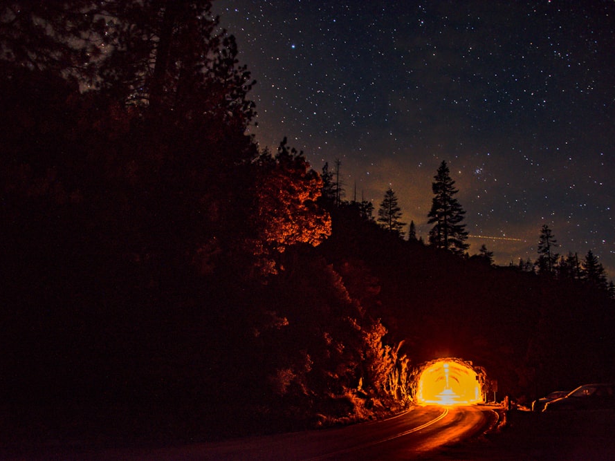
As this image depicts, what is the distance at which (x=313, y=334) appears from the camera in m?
24.7

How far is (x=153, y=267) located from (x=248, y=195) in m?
6.01

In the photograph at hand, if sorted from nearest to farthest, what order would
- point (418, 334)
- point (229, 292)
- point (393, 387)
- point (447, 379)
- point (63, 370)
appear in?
point (63, 370), point (229, 292), point (393, 387), point (418, 334), point (447, 379)

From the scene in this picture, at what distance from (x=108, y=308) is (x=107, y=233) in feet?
6.89

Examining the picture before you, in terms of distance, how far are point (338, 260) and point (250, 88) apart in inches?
825

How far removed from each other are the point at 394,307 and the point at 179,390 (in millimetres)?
33242

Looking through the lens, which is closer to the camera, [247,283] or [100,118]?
[100,118]

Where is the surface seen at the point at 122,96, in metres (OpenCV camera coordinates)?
(-5.54, -4.01, 15.41)

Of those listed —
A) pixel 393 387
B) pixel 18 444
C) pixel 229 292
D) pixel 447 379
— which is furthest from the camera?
pixel 447 379

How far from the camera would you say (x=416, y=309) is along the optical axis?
4971 cm

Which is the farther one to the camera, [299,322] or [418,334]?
[418,334]

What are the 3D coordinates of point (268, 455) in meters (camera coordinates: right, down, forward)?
(-0.89, 5.09, 11.55)

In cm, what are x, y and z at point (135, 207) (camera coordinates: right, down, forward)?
(-500, -68, 1496)

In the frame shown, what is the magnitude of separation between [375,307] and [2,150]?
30.9m

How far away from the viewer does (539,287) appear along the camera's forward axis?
171 feet

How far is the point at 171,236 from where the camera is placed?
16.0 metres

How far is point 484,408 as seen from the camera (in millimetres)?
36566

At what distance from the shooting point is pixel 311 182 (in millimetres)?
23064

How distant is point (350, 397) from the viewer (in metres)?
27.2

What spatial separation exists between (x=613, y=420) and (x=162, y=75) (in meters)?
19.0

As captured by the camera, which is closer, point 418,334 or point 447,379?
point 418,334

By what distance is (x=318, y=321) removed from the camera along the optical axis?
25.6 metres

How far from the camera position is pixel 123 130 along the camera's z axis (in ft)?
44.2
